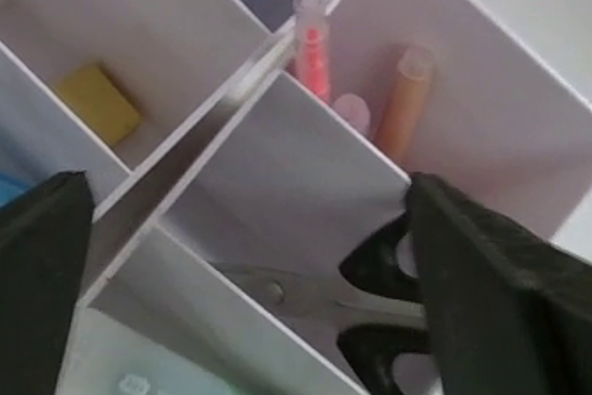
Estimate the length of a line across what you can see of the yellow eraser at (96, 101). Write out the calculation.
Physical span ≈ 3.4 cm
Edge pixels: (72, 73), (127, 138)
Span in pixels = sqrt((127 - 72)^2 + (138 - 73)^2) = 85 px
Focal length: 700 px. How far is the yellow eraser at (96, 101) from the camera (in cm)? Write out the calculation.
Depth = focal length * physical span / span in pixels = 700 * 3.4 / 85 = 28.0 cm
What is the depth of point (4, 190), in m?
0.24
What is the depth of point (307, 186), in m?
0.22
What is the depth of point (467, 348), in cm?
10.9
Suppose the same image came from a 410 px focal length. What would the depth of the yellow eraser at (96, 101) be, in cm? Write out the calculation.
Depth = focal length * physical span / span in pixels = 410 * 3.4 / 85 = 16.4 cm
